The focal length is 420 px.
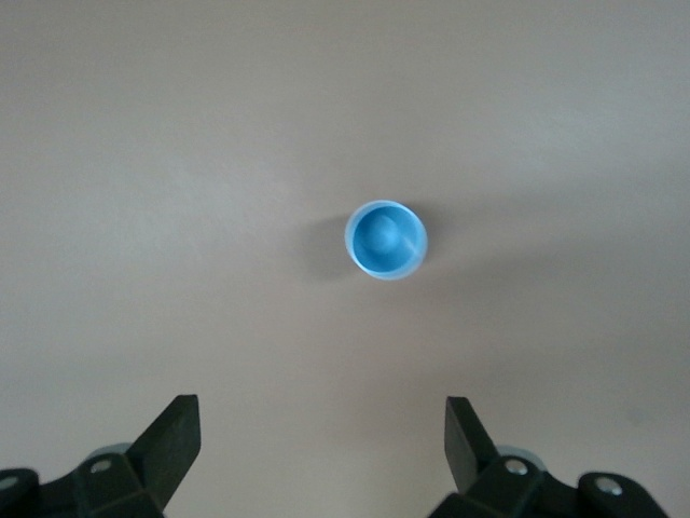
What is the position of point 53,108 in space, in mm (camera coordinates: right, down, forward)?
(-357, -188, 501)

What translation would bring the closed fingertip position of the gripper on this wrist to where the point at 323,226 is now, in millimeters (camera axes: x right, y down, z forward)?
(-20, -109, 359)

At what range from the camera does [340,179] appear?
1.693 feet

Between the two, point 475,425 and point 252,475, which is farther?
point 252,475

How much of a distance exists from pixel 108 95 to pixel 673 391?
32.22 inches

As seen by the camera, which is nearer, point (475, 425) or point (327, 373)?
point (475, 425)

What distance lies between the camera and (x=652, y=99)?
508 mm

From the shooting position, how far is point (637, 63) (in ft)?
1.649

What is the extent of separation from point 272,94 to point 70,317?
38.3 cm

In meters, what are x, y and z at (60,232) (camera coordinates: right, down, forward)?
(-0.361, -0.039, 0.520)

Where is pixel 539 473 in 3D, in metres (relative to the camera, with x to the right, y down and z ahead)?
(0.048, 0.052, 0.104)

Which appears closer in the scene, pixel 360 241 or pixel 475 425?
pixel 475 425

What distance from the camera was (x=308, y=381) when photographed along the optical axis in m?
0.548

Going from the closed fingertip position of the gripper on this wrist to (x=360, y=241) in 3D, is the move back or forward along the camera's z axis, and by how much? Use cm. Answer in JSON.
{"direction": "forward", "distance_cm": 35.4}

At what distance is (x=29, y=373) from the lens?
0.542 m

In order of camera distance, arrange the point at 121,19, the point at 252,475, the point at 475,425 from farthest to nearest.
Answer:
the point at 252,475 > the point at 121,19 > the point at 475,425

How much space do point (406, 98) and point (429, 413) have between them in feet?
1.329

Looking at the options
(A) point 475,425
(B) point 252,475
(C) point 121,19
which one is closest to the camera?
(A) point 475,425

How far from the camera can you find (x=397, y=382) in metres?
0.550

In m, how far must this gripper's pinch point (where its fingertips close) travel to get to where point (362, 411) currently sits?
0.414

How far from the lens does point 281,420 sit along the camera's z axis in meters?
0.555

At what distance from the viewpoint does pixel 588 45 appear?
1.639ft

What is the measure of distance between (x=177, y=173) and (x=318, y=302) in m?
0.237

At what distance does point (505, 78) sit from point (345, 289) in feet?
1.063

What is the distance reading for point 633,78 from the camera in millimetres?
505

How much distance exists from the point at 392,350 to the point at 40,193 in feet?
1.587

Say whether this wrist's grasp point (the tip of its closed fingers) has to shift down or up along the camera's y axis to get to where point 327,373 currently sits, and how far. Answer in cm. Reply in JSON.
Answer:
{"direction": "down", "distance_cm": 8.2}
